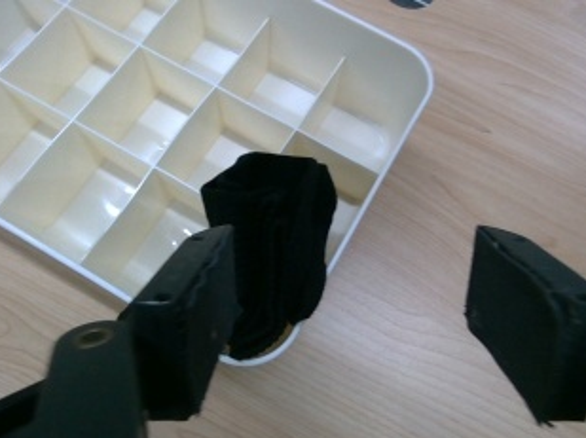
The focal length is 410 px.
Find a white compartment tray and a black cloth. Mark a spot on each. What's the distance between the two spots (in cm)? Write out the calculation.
White compartment tray: pixel (95, 101), depth ~ 24.7 cm
Black cloth: pixel (283, 260), depth ~ 18.6 cm
Offset across the image ~ 14.9 cm
Depth offset = 24.7 - 18.6 = 6.1 cm
Total distance = sqrt(offset across the image**2 + depth offset**2) = sqrt(14.9**2 + 6.1**2) = 16.1 cm
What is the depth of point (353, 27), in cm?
24.4
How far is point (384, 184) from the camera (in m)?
0.295
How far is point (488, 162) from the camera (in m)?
0.307
